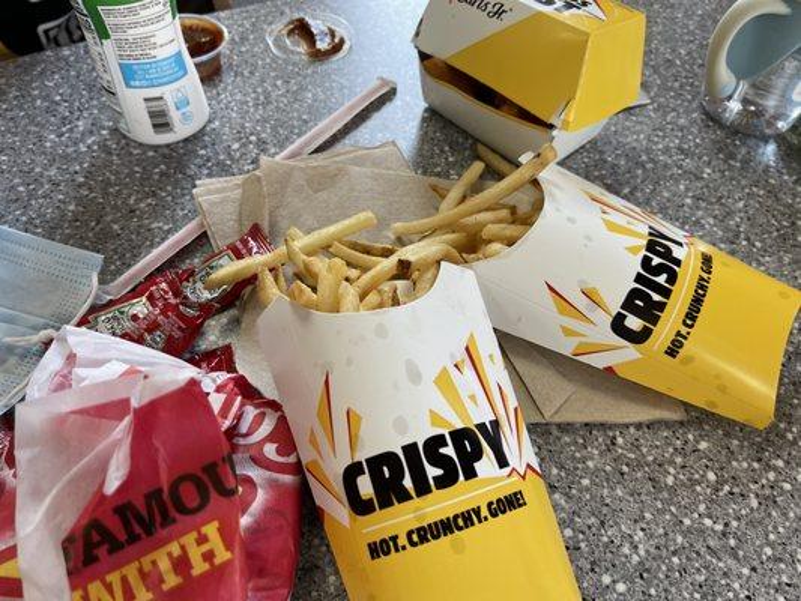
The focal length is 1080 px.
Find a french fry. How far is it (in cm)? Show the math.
Position in the image: (281, 251)
Opposite edges: (205, 284), (374, 217)
Span in pixels = √((374 - 205)² + (284 - 217)²) = 182 px
Real span ≈ 9.2 cm
Depth = focal length × real span / span in pixels = 1080 × 9.2 / 182 = 54.6 cm
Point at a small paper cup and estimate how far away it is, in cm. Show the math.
Position in the image: (214, 56)
Opposite edges: (202, 15), (212, 75)
Span in pixels = √((212 - 202)² + (75 - 15)²) = 61 px
Real span ≈ 4.1 cm
Depth = focal length × real span / span in pixels = 1080 × 4.1 / 61 = 72.6 cm
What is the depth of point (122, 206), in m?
0.638
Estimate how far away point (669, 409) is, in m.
0.553
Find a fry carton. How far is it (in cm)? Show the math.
Position in the image: (642, 301)
Opposite edges: (516, 244), (780, 364)
Span in pixels = √((780 - 516)² + (364 - 244)²) = 290 px
Real span ≈ 14.4 cm
Depth = focal length × real span / span in pixels = 1080 × 14.4 / 290 = 53.6 cm
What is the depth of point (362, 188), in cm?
63.2
